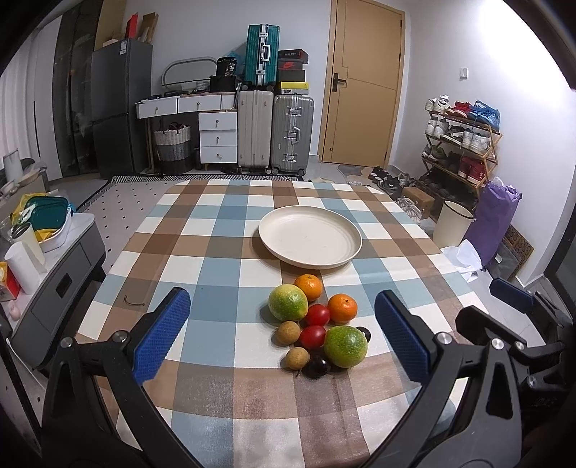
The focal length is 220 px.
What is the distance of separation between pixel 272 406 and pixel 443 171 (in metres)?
2.170

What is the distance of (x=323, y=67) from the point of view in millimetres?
2064

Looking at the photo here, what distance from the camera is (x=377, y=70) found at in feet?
6.877

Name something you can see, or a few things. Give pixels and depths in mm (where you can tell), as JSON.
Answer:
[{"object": "cream bin", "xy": [452, 223], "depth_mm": 1179}, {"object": "shoe rack", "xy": [464, 144], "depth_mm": 1159}, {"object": "checked tablecloth", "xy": [202, 252], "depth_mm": 407}, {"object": "empty cream plate", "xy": [310, 238], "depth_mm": 474}, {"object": "grey side cabinet", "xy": [61, 274]}]

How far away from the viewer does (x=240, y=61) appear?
5.456 ft

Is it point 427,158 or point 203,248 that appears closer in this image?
point 203,248

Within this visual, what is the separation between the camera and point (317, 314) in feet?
0.915

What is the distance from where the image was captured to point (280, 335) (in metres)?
0.256

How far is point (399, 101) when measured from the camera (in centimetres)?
232.7

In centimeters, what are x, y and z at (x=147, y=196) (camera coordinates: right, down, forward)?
(-116.3, -24.9, 163.8)

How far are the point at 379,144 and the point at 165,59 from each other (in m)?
2.917

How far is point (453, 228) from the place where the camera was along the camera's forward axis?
3.866ft

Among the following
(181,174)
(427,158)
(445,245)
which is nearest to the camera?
(445,245)

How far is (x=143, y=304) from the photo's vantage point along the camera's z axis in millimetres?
281

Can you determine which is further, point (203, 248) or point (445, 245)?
point (445, 245)

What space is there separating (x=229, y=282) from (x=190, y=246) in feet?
0.433

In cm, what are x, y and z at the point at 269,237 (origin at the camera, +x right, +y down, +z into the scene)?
(-2.6, 2.5, 45.5)

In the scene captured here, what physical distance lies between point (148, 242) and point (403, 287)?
528mm
